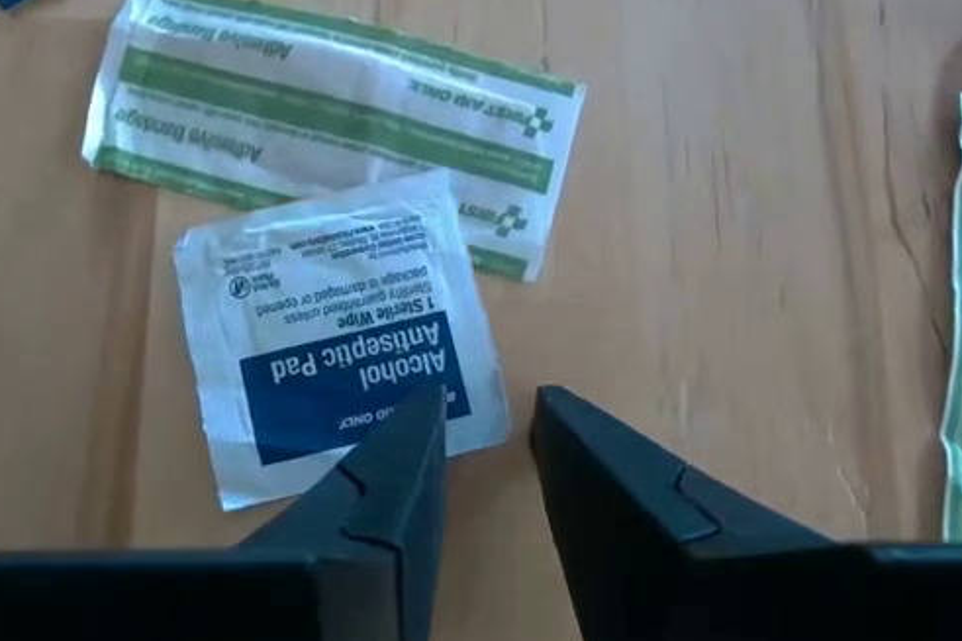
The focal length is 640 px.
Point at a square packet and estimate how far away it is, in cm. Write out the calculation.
Location: (337, 320)
Opposite edges: (196, 372), (481, 303)
Span in the image = √((481 - 196)² + (372 - 303)²) = 293 px
Actual span ≈ 4.0 cm
Depth = focal length · actual span / span in the image = 640 · 4.0 / 293 = 8.7 cm
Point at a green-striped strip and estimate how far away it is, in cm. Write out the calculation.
Location: (306, 110)
Opposite edges: (124, 61), (550, 176)
Span in the image = √((550 - 124)² + (176 - 61)²) = 441 px
Actual span ≈ 6.2 cm
Depth = focal length · actual span / span in the image = 640 · 6.2 / 441 = 9.0 cm
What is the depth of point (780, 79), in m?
0.09
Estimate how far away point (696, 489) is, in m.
0.07
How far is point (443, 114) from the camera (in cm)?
9.0
